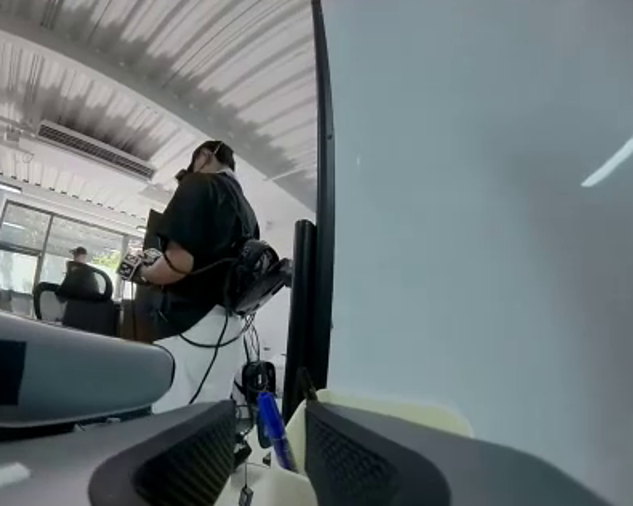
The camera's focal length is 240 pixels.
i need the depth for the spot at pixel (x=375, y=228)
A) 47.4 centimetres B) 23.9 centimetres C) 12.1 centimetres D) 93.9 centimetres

B) 23.9 centimetres

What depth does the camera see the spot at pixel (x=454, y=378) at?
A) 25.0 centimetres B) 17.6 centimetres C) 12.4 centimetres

B) 17.6 centimetres

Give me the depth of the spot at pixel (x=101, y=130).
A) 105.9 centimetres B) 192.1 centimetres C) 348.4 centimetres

B) 192.1 centimetres

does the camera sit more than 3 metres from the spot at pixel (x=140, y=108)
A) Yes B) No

B) No

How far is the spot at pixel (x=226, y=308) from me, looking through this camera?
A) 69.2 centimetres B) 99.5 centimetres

A) 69.2 centimetres

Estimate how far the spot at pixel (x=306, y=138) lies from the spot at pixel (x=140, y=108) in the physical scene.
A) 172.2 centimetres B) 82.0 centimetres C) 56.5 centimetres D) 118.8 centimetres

A) 172.2 centimetres

